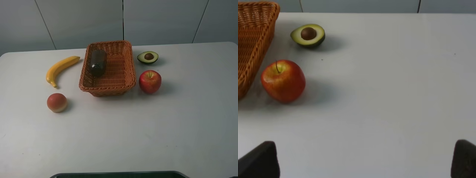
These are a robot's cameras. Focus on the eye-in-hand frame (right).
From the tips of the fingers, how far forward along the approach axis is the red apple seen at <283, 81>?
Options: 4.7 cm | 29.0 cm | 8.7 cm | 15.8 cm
29.0 cm
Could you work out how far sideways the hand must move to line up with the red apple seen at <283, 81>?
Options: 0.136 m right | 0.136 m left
0.136 m left
